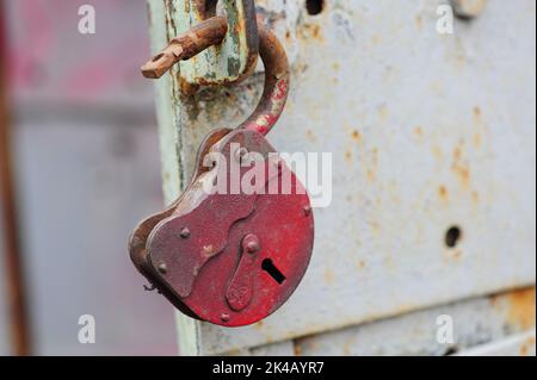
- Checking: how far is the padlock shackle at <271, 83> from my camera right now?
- Approximately 525 millimetres.
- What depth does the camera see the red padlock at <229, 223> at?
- Roughly 503 millimetres.
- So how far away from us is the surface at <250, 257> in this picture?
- I'd estimate 510 millimetres.
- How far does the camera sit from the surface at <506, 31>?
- It's roughly 642 millimetres from the lens.
